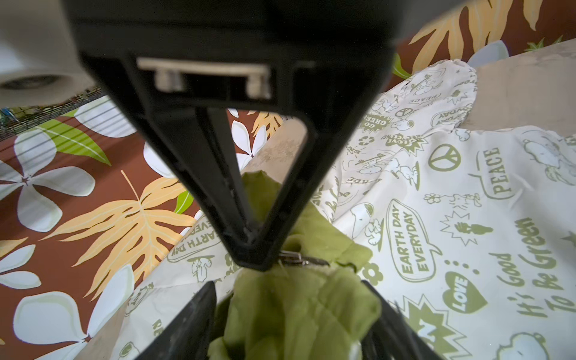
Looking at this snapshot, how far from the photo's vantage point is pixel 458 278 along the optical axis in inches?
6.44

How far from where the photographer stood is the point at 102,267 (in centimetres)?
36.9

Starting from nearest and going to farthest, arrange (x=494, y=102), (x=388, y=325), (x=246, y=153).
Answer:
(x=388, y=325)
(x=494, y=102)
(x=246, y=153)

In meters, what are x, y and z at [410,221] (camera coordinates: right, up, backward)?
(0.131, -0.043, -0.212)

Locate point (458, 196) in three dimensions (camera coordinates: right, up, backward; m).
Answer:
(0.178, -0.018, -0.208)

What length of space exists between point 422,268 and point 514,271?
5.9 cm

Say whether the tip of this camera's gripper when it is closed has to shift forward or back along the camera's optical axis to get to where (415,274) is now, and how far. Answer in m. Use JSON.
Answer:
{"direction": "forward", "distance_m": 0.084}

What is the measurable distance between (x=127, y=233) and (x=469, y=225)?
1.753 ft

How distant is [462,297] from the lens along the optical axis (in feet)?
0.506

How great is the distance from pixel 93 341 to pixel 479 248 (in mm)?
527

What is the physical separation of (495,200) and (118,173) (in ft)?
1.845

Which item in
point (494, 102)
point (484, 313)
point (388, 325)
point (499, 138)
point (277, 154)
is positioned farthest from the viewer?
point (277, 154)

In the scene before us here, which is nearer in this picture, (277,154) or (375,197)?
(375,197)

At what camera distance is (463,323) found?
144 mm

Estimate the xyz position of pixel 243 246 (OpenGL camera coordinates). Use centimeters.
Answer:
(-1.6, -2.4, -7.6)

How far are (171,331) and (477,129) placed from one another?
0.386 meters

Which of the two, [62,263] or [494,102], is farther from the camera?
[62,263]

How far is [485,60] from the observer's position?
43.3cm

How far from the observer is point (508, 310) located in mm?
139

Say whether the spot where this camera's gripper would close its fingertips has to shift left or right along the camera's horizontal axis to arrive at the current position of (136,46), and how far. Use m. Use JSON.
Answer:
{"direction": "left", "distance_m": 0.028}

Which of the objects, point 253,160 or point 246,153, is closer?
point 253,160

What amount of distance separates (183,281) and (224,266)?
0.048m

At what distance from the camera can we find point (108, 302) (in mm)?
373

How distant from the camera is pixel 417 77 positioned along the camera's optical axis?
0.436 meters

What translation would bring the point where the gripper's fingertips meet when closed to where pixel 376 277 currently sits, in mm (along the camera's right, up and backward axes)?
(85, -37, -95)

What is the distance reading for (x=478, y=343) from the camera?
13.3 cm

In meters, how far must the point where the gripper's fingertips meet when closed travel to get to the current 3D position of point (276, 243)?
0.038
